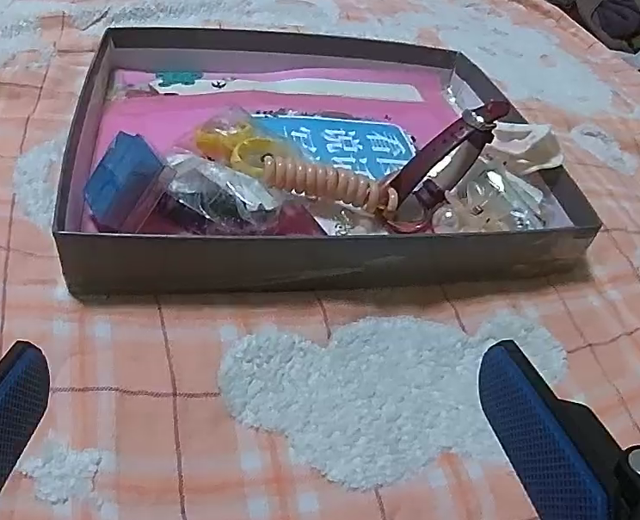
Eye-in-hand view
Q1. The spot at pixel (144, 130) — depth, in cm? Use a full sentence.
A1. The z-distance from the camera to the spot at pixel (144, 130) is 32.9cm.

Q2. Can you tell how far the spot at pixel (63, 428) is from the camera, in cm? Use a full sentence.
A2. From the viewpoint of this photo, the spot at pixel (63, 428) is 19.1cm away.

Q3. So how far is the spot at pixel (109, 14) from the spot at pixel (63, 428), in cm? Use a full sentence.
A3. A straight line from the spot at pixel (109, 14) to the spot at pixel (63, 428) would be 41.3cm long.

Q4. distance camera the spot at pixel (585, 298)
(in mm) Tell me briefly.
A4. The spot at pixel (585, 298) sits 306mm from the camera.

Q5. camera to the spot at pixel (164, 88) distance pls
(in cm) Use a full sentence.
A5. The z-distance from the camera to the spot at pixel (164, 88) is 37.0cm.

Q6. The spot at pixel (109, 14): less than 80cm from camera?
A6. Yes.

